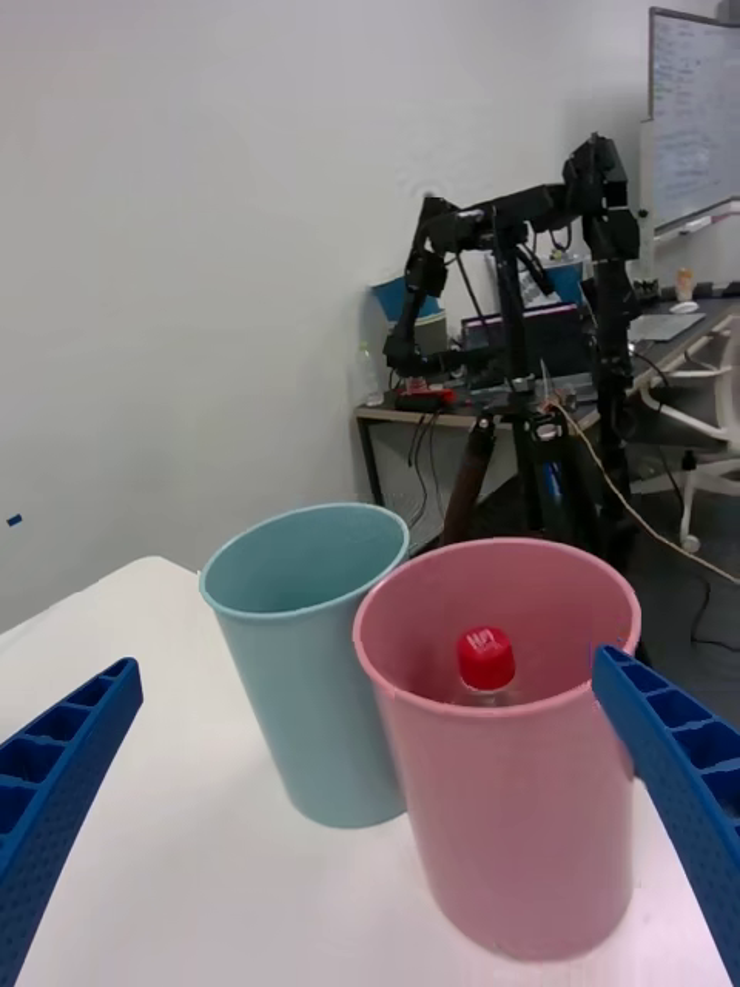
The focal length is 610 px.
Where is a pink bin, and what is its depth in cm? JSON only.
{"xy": [509, 741], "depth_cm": 29.2}
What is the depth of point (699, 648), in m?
1.692
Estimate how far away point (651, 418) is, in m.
2.119
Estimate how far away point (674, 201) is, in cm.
298.6
